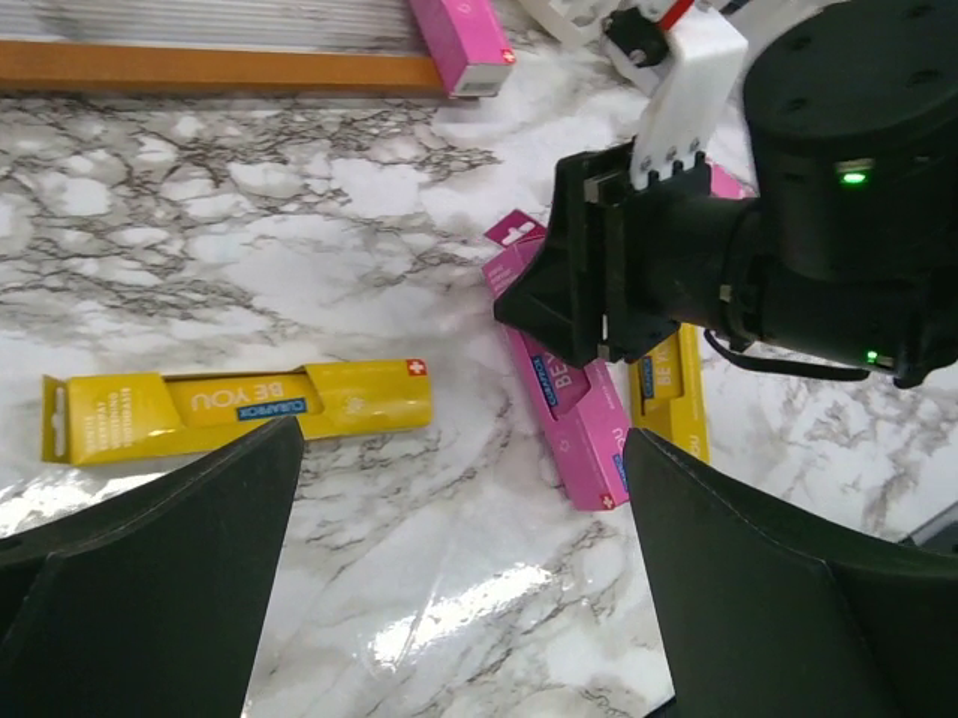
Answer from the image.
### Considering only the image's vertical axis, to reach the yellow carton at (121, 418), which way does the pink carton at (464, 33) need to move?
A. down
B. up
A

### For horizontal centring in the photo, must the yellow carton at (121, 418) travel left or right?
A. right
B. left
A

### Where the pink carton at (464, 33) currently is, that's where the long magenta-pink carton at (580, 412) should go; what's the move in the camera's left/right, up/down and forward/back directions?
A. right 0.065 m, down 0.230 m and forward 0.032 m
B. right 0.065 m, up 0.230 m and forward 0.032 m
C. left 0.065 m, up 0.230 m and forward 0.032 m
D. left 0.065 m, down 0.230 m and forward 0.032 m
C

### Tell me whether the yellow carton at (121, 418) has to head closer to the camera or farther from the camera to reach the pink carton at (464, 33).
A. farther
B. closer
A

